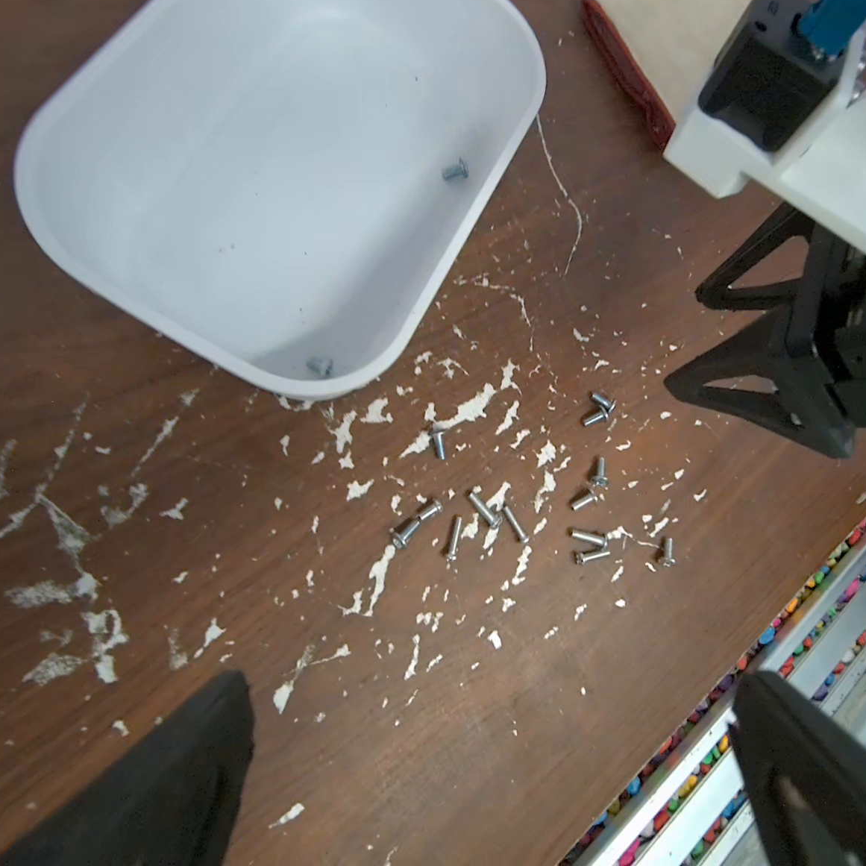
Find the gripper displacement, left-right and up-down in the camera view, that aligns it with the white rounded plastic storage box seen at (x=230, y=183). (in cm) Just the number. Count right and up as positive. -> (-13.9, 6.9)
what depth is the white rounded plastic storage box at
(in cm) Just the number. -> 27.2
